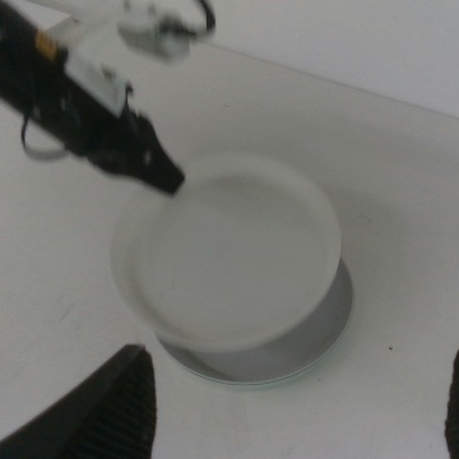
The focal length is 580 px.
Input: how much further does the gripper need to advance to be level with the grey-blue bowl at x=330, y=318
Use a full sentence.
Output: The approach-axis offset between the TCP and the grey-blue bowl at x=330, y=318 is 357 mm.
Input: I need the approach-axis distance from the fingertips to the white bowl at x=235, y=255. Use a full sentence.
Output: Moving straight along its axis, the tool tip reaches the level of the white bowl at x=235, y=255 after 353 mm.
Input: Tell me whether the grey-blue bowl at x=330, y=318 sits left of the fingers.
Output: No
Input: left or right to line up w/ the white bowl at x=235, y=255? Use a full sentence.
Output: Compared with the jaws, the white bowl at x=235, y=255 is off to the left.
